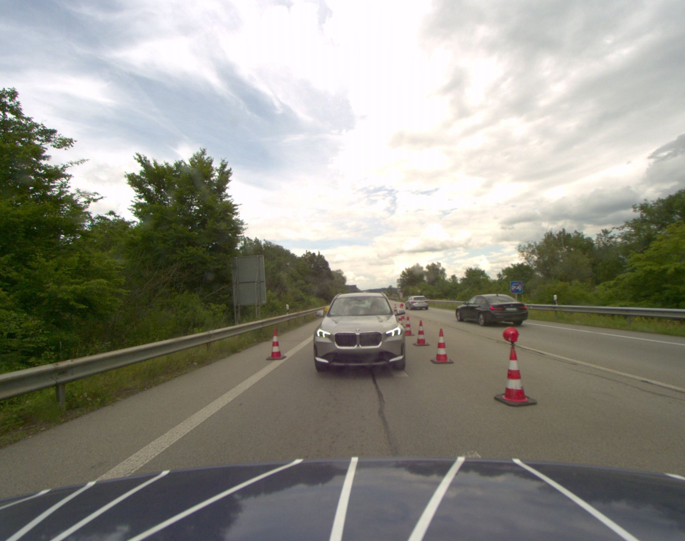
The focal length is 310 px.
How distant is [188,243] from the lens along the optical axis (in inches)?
578

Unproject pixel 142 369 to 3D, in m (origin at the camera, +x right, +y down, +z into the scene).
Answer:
(-3.73, 1.87, 5.91)

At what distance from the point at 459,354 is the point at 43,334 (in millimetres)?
9398

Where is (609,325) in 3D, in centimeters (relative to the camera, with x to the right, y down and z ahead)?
(1041, 217, 1165)

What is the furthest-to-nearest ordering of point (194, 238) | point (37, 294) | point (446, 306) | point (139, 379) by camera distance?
1. point (446, 306)
2. point (194, 238)
3. point (37, 294)
4. point (139, 379)

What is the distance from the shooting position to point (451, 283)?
223 feet

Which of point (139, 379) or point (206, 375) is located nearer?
point (139, 379)

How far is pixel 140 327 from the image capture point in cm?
1036

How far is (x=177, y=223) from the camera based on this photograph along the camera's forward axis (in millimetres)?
15076

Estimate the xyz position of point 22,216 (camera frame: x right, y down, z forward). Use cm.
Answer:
(-667, -110, 702)

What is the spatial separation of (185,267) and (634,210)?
8596cm

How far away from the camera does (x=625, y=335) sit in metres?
10.2

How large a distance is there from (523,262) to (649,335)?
38.8 metres

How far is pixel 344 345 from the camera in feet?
18.4

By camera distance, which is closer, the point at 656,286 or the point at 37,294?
the point at 37,294

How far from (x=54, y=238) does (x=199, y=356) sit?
4.20m

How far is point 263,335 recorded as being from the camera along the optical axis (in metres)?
12.4

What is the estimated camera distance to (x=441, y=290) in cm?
7102

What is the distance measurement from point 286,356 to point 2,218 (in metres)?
6.38

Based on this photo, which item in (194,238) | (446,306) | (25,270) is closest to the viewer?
(25,270)

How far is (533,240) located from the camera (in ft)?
146

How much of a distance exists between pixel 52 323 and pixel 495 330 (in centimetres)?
1445

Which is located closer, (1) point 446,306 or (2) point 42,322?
(2) point 42,322
